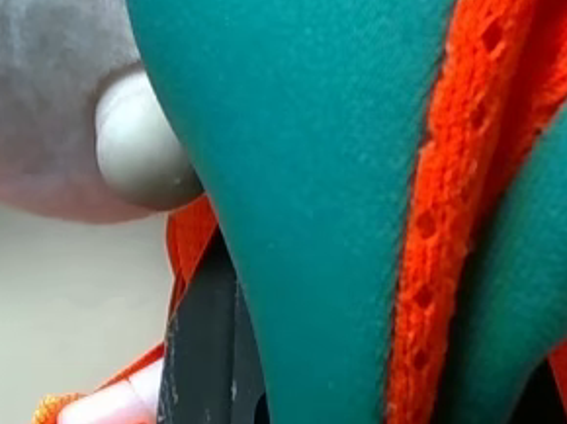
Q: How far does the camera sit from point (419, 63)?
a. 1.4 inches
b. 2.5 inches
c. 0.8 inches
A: b. 2.5 inches
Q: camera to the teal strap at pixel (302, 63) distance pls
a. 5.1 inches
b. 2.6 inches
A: b. 2.6 inches
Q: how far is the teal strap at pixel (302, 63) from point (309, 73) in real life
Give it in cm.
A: 0.1 centimeters
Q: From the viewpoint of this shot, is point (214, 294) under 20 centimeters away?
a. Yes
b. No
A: a. Yes
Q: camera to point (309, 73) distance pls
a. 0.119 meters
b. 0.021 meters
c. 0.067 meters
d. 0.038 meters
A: c. 0.067 meters
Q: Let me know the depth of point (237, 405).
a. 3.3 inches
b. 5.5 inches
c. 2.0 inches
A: a. 3.3 inches
